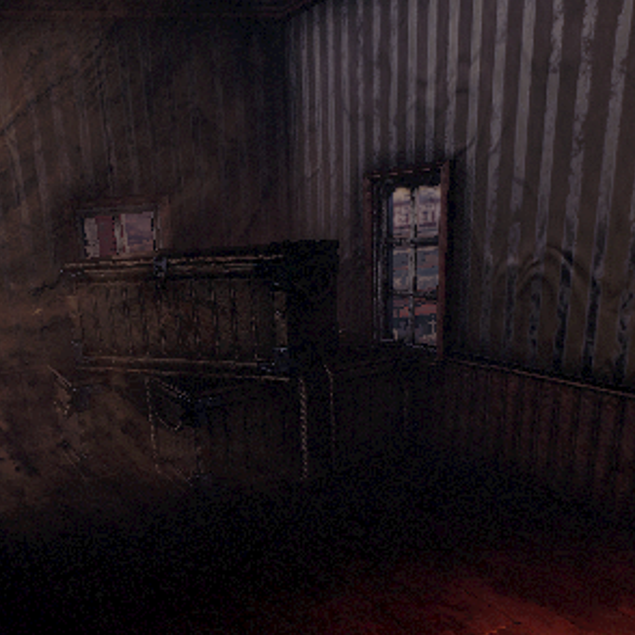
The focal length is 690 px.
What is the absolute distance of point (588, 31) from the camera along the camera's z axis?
477 cm

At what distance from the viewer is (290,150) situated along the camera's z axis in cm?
768

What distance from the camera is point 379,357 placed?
18.8 feet

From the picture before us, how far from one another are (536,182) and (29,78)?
14.0 feet

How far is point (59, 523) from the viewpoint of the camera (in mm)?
4729

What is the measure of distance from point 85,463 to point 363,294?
3029 millimetres

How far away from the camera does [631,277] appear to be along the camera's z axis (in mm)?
4588

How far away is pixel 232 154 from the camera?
737cm

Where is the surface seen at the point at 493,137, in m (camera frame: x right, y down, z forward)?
(1.15, -1.16, 5.41)

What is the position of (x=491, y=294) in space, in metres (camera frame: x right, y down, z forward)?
(1.23, -0.11, 5.51)

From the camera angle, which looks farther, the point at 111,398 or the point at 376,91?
the point at 376,91

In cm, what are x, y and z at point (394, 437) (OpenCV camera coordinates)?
(63, 104, 595)

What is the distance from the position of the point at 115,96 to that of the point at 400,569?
497cm

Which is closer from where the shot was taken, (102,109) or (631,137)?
(631,137)

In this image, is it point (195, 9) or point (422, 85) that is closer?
point (422, 85)

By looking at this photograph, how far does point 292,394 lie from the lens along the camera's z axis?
5362mm

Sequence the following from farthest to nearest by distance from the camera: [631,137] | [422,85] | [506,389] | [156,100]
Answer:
1. [156,100]
2. [422,85]
3. [506,389]
4. [631,137]

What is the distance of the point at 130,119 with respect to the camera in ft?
22.2

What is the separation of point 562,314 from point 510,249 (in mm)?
620

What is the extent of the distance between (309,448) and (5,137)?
3818 millimetres

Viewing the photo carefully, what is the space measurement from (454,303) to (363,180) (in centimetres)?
145

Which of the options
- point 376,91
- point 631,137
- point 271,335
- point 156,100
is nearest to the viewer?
point 631,137

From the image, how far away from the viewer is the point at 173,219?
23.2 feet
